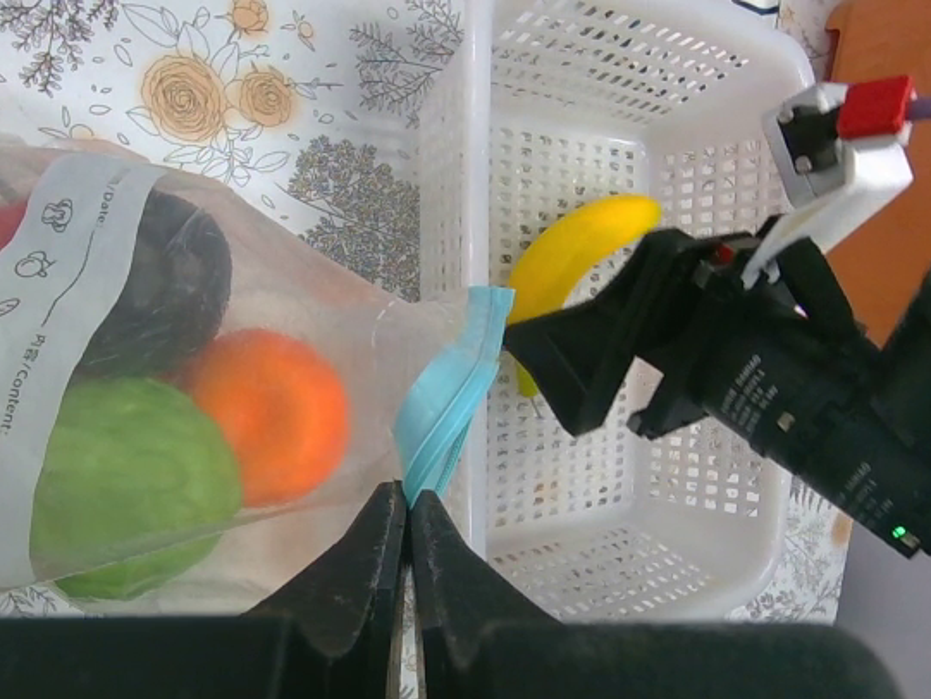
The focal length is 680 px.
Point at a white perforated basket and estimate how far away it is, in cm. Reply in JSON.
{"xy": [570, 102], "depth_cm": 41.6}
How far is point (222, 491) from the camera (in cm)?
23.9
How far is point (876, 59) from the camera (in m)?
0.537
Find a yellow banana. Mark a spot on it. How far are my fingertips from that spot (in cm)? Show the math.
Where the fingertips would meet: pixel (407, 501), depth ~ 14.9 cm
Yellow banana: pixel (601, 228), depth ~ 41.3 cm
Forward = object depth - fingertip depth = 41.3 - 14.9 = 26.4 cm
Right of the fingertips ~ 11.7 cm
Down from the fingertips ~ -13.6 cm
Straight-line distance = sqrt(forward**2 + right**2 + down**2) = sqrt(26.4**2 + 11.7**2 + (-13.6)**2) = 31.9 cm
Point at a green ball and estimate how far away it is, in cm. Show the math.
Location: (138, 463)
Edge pixels: (36, 488), (240, 488)
Apparent span = 240 - 36 = 204 px
True span ~ 6.7 cm
Depth = focal length * true span / apparent span = 680 * 6.7 / 204 = 22.3 cm
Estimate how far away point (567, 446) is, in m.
0.475
